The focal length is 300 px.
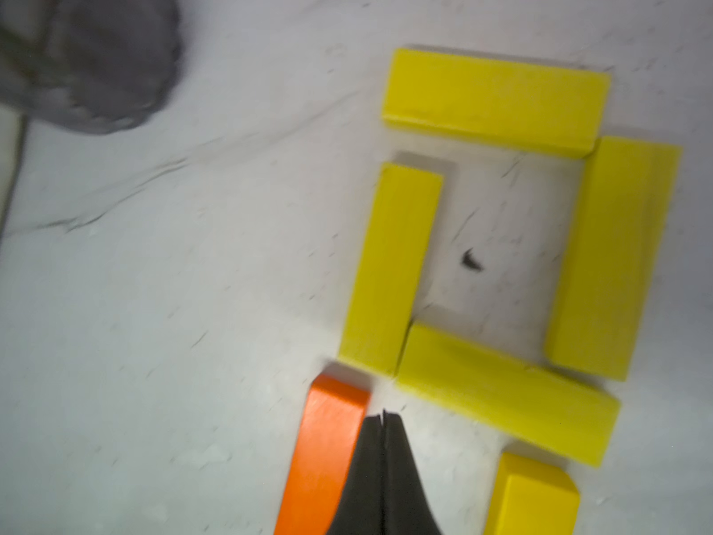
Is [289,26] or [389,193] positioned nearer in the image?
[389,193]

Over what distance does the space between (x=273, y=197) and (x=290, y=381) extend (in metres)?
0.09

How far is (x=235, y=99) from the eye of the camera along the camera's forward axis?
16.9 cm

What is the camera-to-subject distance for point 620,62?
0.395ft

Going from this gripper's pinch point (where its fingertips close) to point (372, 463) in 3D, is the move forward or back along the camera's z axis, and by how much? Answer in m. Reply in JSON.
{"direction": "back", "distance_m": 0.022}

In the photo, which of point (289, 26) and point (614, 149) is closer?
point (614, 149)

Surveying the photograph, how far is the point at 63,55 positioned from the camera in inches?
5.42

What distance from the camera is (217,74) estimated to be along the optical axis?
17.1 centimetres

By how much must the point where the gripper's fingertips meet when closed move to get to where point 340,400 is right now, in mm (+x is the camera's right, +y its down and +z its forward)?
(-15, 9, 48)

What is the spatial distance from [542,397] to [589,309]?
0.04m

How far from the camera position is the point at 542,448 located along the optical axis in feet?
0.44

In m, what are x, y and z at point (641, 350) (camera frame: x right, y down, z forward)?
(0.124, 0.034, 0.121)

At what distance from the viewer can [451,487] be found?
145mm

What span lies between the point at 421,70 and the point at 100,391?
0.822ft

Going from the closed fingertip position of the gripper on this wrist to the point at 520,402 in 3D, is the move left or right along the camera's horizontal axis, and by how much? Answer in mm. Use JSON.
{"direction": "right", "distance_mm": 61}

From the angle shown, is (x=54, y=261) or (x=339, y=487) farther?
(x=54, y=261)

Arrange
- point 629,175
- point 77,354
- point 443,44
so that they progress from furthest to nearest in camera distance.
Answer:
point 77,354 → point 443,44 → point 629,175

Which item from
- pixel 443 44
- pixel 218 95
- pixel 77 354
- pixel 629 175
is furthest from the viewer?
pixel 77 354

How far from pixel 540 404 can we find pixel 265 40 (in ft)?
0.70

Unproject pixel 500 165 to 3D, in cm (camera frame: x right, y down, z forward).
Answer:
(6.7, -4.5, 13.4)

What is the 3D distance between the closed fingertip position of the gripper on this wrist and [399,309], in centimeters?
5.2

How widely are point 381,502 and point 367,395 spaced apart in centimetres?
8.9

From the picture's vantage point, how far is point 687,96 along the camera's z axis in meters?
0.12

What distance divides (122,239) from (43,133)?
0.282ft

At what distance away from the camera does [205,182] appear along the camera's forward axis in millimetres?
176

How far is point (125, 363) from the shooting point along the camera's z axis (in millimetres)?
194

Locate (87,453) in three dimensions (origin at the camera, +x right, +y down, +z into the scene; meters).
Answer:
(-0.168, 0.109, 0.204)
